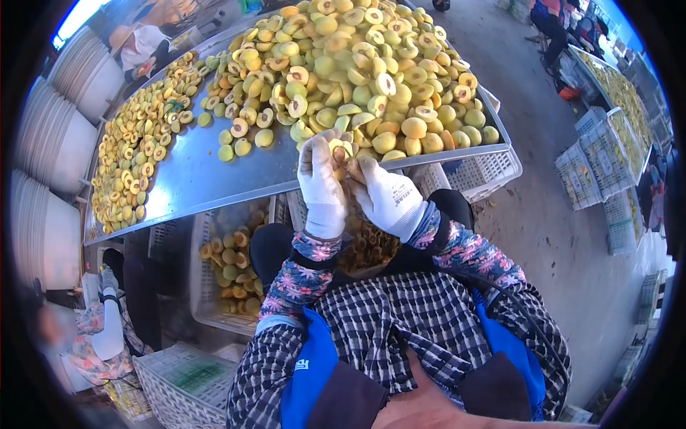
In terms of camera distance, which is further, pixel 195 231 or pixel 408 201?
pixel 195 231

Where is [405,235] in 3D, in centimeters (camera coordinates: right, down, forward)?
(8.8, 4.4, 31.6)

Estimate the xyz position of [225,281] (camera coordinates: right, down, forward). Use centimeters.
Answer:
(-44.8, 28.2, 69.4)

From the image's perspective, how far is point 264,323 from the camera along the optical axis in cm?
29.3

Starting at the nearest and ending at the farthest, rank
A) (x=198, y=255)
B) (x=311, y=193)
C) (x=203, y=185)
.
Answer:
(x=311, y=193)
(x=203, y=185)
(x=198, y=255)

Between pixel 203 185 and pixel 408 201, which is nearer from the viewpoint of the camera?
pixel 408 201

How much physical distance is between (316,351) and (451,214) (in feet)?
1.29

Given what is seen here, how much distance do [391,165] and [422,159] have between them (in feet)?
0.25

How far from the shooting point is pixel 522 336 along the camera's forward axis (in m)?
0.15

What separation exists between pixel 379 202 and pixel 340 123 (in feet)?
0.94

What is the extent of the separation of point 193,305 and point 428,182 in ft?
3.31

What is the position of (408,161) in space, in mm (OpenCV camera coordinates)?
(139, -100, 471)

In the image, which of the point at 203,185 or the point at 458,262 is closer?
the point at 458,262

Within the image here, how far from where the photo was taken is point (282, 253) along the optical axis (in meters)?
0.48

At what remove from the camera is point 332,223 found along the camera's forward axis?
1.006 feet

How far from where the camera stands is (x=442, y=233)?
310 millimetres

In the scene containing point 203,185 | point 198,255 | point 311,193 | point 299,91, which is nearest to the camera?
point 311,193

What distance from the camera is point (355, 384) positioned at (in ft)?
0.50

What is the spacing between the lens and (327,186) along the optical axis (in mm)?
281

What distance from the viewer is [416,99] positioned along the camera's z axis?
502 millimetres

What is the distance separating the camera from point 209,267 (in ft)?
2.37

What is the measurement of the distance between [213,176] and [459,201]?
0.70m

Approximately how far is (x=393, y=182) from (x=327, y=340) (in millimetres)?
225
